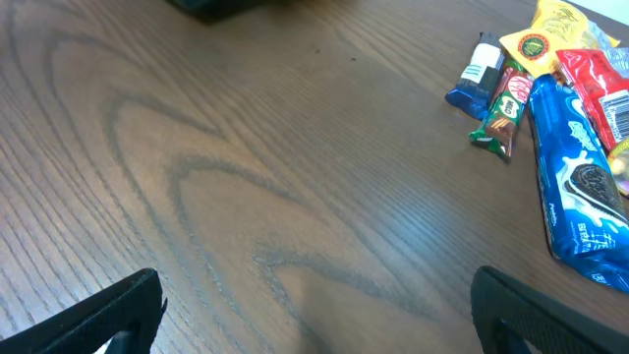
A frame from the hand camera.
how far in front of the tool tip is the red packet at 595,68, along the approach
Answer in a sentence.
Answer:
For the fingertips to be even with the red packet at 595,68, the arm must advance 237 millimeters.
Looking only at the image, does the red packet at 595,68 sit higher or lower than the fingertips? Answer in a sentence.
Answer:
In the image, the red packet at 595,68 appears higher than the fingertips.
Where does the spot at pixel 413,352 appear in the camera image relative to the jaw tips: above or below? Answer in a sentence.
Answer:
In the camera image, the spot at pixel 413,352 is below the jaw tips.
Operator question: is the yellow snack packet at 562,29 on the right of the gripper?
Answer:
Yes
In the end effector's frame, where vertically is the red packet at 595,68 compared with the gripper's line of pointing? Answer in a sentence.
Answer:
On the wrist cam picture, the red packet at 595,68 is away from where the fingers aim, vertically, by 40 millimeters up.
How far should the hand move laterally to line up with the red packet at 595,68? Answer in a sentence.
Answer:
In the left-right direction, the red packet at 595,68 is displaced from the claw by 260 millimeters right.
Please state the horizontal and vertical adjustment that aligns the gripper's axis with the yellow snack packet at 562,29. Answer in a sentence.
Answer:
To line the gripper up with the yellow snack packet at 562,29 in its own frame, it should move 263 millimeters right and 73 millimeters up.
